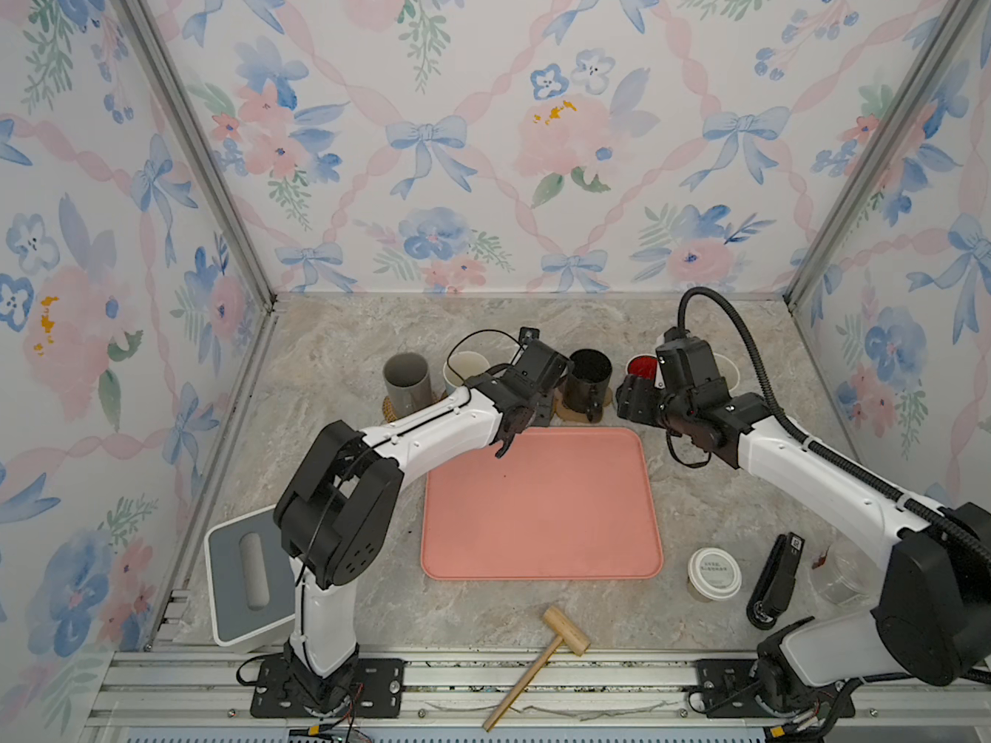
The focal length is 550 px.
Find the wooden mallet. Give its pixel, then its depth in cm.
(572, 639), 78.0 cm
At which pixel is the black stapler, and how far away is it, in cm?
(771, 596), 79.5 cm
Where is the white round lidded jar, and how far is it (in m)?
(714, 574), 0.792 m
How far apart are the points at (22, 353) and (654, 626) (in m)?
0.879
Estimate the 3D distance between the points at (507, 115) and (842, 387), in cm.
84.2
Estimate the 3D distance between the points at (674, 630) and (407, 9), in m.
1.003
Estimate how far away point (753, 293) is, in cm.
125.8
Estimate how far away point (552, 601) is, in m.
0.832
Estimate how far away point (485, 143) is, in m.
0.990
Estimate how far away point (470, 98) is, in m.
0.934
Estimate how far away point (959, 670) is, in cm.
42.9
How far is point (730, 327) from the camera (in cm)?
118.2
